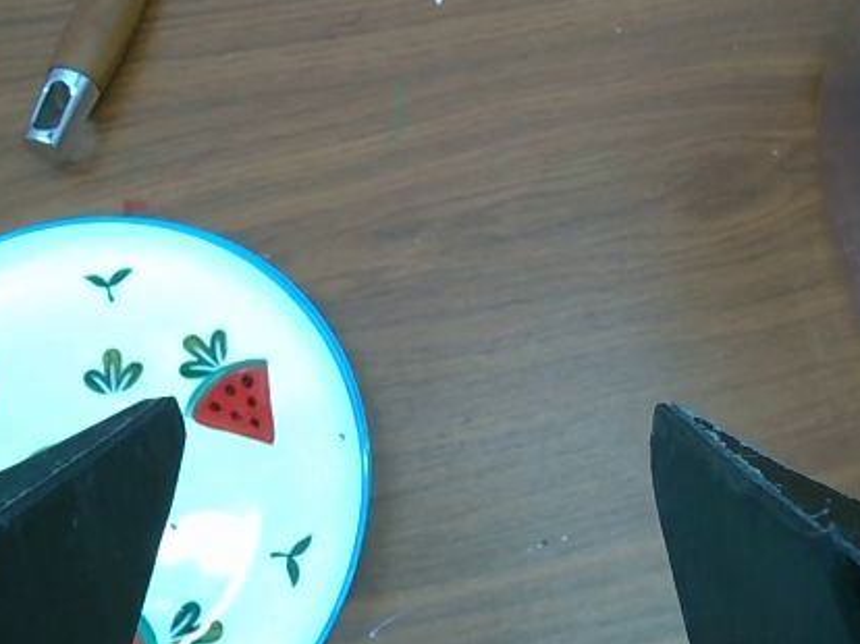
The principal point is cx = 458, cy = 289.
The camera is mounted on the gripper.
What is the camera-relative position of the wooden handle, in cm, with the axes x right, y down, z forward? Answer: (-15.4, -12.4, 35.5)
